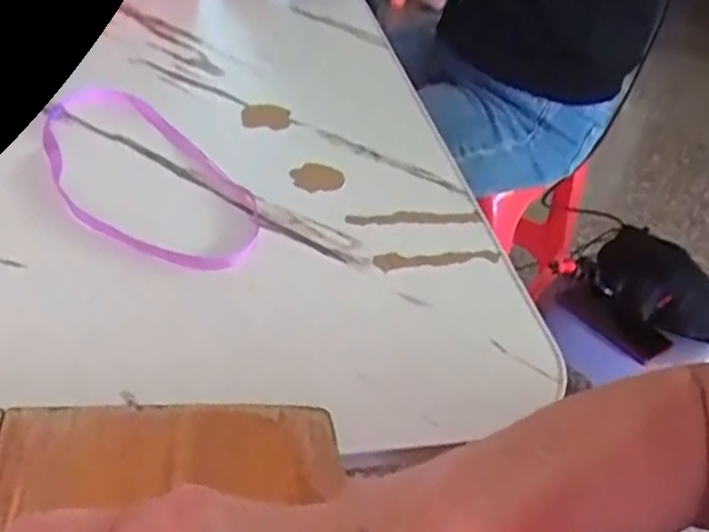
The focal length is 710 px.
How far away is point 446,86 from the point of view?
3.515 ft

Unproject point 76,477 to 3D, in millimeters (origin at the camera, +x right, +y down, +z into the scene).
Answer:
(-111, 85, 283)

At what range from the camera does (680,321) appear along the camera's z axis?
105.0cm

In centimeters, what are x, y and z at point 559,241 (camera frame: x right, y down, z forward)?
(40.7, -4.8, 139.9)

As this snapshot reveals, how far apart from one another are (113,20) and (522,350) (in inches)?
22.60

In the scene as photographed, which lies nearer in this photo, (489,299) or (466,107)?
(489,299)

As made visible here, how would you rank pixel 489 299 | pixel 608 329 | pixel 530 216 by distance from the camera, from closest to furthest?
1. pixel 489 299
2. pixel 608 329
3. pixel 530 216

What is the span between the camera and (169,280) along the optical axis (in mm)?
444

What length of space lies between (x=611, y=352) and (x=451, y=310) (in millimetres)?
703

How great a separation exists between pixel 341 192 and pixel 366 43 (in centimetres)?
30.8

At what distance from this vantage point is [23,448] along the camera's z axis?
287mm

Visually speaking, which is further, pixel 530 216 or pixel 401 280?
pixel 530 216

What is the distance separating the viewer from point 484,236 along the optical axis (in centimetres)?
51.6

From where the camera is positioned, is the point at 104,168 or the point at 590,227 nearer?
the point at 104,168

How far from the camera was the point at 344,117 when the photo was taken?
0.791 metres

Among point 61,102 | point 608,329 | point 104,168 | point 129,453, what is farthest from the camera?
point 608,329

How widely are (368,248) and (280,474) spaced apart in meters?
0.216

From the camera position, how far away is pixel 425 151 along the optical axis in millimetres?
607

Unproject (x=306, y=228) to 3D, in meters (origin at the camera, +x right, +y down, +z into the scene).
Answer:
(-0.034, -0.027, 0.499)

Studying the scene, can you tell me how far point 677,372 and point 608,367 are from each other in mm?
799

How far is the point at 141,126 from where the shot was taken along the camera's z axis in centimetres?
58.1

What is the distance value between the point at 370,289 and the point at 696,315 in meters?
0.759

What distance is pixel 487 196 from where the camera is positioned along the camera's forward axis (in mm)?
1063
